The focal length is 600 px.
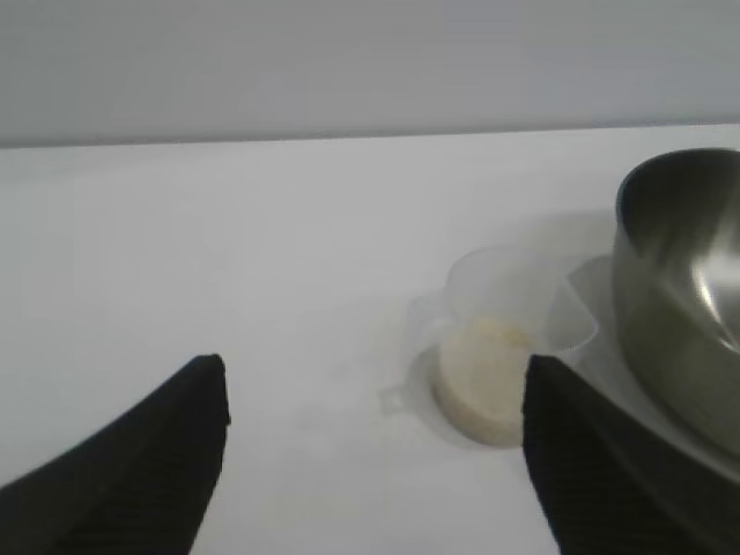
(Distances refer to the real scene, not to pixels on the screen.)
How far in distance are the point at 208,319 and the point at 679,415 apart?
263 mm

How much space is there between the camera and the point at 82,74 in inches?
17.72

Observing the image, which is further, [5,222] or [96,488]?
[5,222]

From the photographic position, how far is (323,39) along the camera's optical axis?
18.83 inches

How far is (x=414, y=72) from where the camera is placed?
0.524 metres

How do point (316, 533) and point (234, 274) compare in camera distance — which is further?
point (234, 274)

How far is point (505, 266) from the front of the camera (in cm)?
31.5

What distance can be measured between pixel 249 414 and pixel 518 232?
244mm

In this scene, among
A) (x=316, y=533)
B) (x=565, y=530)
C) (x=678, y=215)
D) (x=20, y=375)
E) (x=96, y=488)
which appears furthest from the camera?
(x=678, y=215)

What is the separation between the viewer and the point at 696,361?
0.270m

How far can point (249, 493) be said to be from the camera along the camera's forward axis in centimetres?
26.7

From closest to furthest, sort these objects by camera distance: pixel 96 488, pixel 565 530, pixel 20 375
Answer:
pixel 96 488
pixel 565 530
pixel 20 375

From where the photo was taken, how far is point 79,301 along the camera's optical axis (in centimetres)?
34.9

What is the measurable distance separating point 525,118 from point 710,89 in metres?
0.208

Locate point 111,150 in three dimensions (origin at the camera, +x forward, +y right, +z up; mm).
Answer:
(481, -213, 89)

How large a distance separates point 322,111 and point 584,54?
0.819 ft

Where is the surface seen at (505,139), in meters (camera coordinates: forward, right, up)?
(0.569, 0.122, 0.117)

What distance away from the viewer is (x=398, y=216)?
1.471 ft

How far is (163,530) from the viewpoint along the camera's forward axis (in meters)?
0.090

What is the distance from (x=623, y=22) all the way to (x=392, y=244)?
31.6 cm

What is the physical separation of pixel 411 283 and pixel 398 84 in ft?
0.730

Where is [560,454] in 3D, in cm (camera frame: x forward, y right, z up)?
(10.4, 3.2, -3.3)

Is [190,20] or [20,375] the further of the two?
[190,20]
